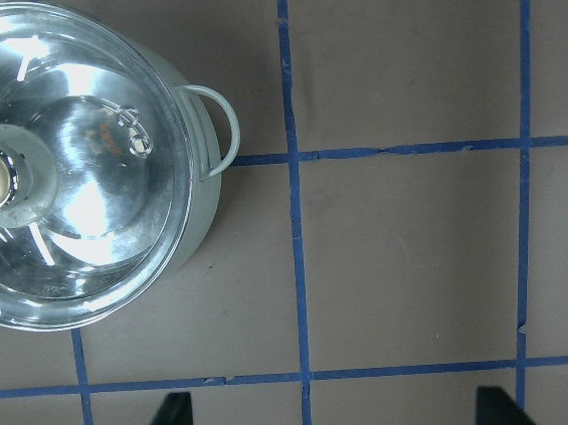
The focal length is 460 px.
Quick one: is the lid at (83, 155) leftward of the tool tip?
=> yep
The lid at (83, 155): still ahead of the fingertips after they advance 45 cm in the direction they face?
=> nope
